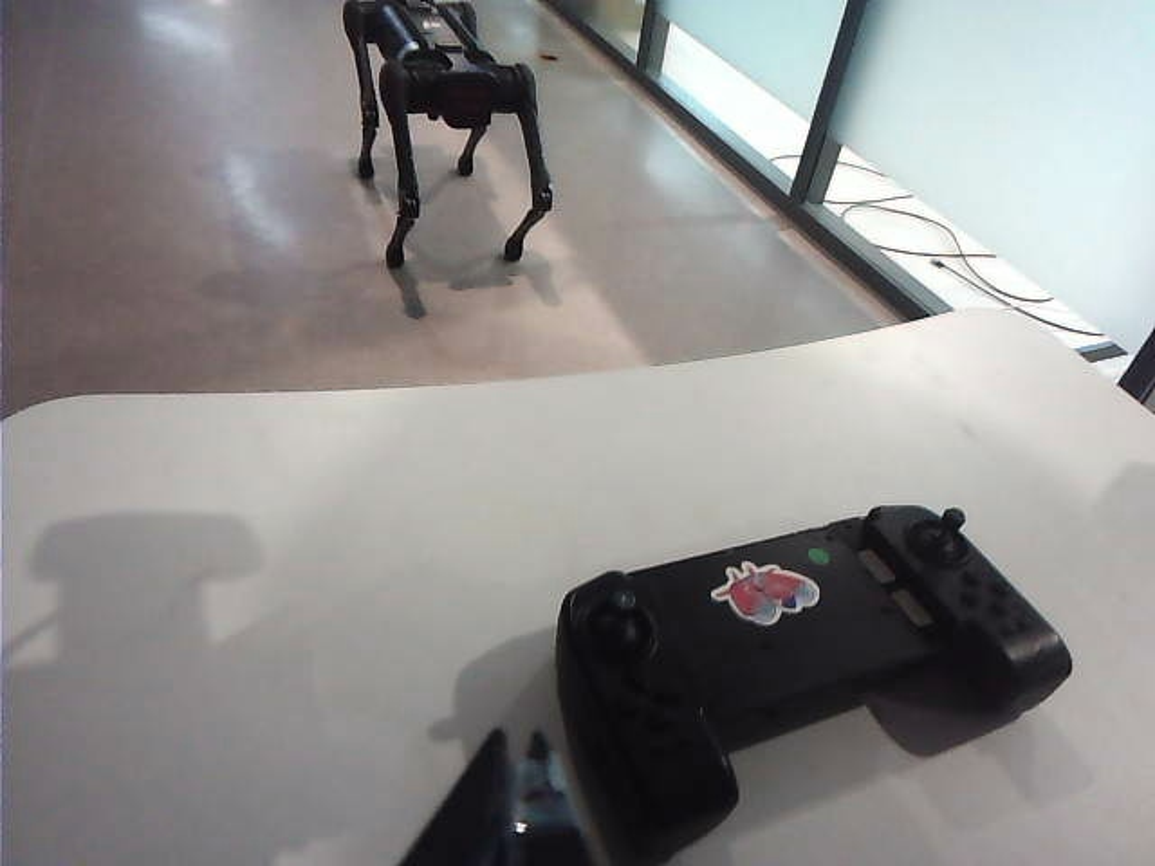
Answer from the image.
How wide does the hand have to open to take the reddish sticker (inches)?

1.4

The reddish sticker — depth (inches)?

14.7

